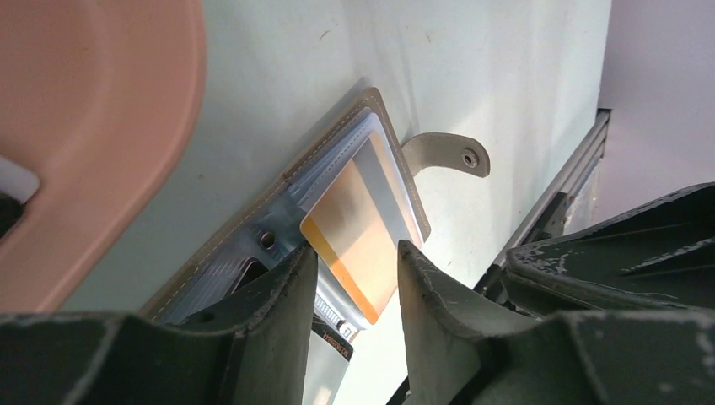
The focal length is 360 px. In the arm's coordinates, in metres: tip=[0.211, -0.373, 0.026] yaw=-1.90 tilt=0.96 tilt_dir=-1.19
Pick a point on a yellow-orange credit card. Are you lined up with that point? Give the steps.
Yellow-orange credit card: pixel (355, 228)
Spot straight below the gripper: (341, 241)
Gap right in the image ≈ 0.009 m
Gap up in the image ≈ 0.003 m
Image right, in the arm's axes = (cos(yaw), sin(yaw)) = (cos(-1.90), sin(-1.90)) = (-0.323, -0.946)
Image up, in the arm's axes = (-sin(yaw), cos(yaw)) = (0.946, -0.323)
Move = gap right × image right + gap up × image up = 0.009 × (-0.323, -0.946) + 0.003 × (0.946, -0.323) = (0.000, -0.009) m
New position = tip + move = (0.211, -0.373) + (0.000, -0.009) = (0.211, -0.382) m
Distance to move = √(0.000² + (-0.009)²) = 0.009 m
Lined up (within 0.02 m)? 0.009 < 0.02, so yes
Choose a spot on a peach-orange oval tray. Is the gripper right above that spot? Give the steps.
Peach-orange oval tray: pixel (100, 126)
Spot straight below the gripper: (341, 241)
Gap right in the image ≈ -0.077 m
Gap up in the image ≈ 0.055 m
Image right, in the arm's axes = (cos(yaw), sin(yaw)) = (cos(-1.90), sin(-1.90)) = (-0.323, -0.946)
Image up, in the arm's axes = (-sin(yaw), cos(yaw)) = (0.946, -0.323)
Move = gap right × image right + gap up × image up = -0.077 × (-0.323, -0.946) + 0.055 × (0.946, -0.323) = (0.077, 0.055) m
New position = tip + move = (0.211, -0.373) + (0.077, 0.055) = (0.288, -0.318) m
Distance to move = √(0.077² + 0.055²) = 0.095 m
Lined up (within 0.02 m)? 0.095 ≥ 0.02, so no
